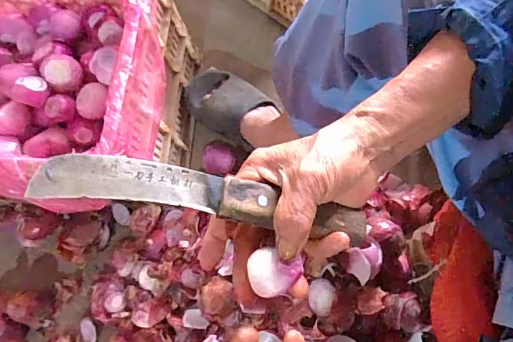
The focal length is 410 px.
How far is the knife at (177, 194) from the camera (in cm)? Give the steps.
Opposite edges: (33, 173), (364, 218)
Physical size across the view ≈ 22.7 cm
Size in the image = sqrt((364 - 33)^2 + (218 - 173)^2) = 334 px
Depth = focal length * physical size / size in the image = 410 * 22.7 / 334 = 27.9 cm
